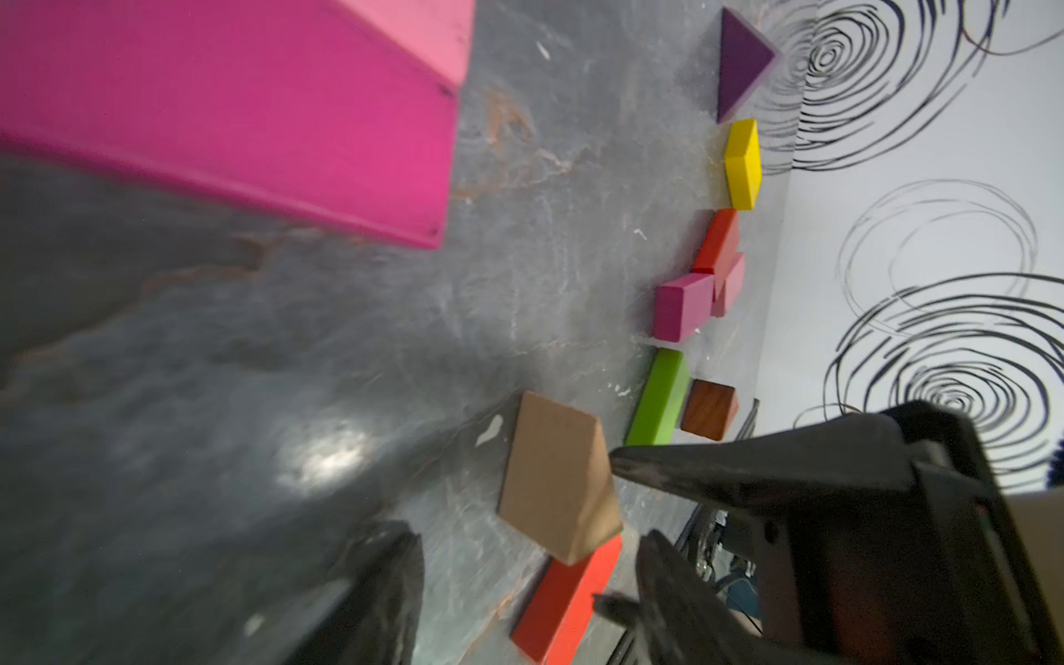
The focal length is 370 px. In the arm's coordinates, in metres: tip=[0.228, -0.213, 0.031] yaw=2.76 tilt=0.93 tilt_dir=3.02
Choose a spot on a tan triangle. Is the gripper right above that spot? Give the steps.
Tan triangle: at (553, 489)
Where the gripper would land: (463, 506)
Error right in the image: about 0.019 m
Error up in the image: about 0.002 m
Image right, in the arm's axes = (cos(yaw), sin(yaw)) = (cos(2.76), sin(2.76)) = (-0.928, 0.372)
Image up, in the arm's axes = (-sin(yaw), cos(yaw)) = (-0.372, -0.928)
Move = error right * image right + error up * image up = 0.019 * (-0.928, 0.372) + 0.002 * (-0.372, -0.928) = (-0.018, 0.005) m
Goal = tip + move = (0.228, -0.213) + (-0.018, 0.005) = (0.210, -0.208) m
Distance to move = sqrt((-0.018)^2 + 0.005^2) = 0.019 m
Lined up (within 0.02 m)? 0.019 < 0.02, so yes
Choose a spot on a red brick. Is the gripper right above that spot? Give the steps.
Red brick: at (567, 599)
Where the gripper would land: (463, 506)
Error right in the image: about 0.038 m
Error up in the image: about -0.058 m
Image right, in the arm's axes = (cos(yaw), sin(yaw)) = (cos(2.76), sin(2.76)) = (-0.928, 0.372)
Image up, in the arm's axes = (-sin(yaw), cos(yaw)) = (-0.372, -0.928)
Move = error right * image right + error up * image up = 0.038 * (-0.928, 0.372) + (-0.058) * (-0.372, -0.928) = (-0.014, 0.068) m
Goal = tip + move = (0.228, -0.213) + (-0.014, 0.068) = (0.214, -0.145) m
Distance to move = sqrt((-0.014)^2 + 0.068^2) = 0.069 m
Lined up (within 0.02 m)? 0.069 >= 0.02, so no
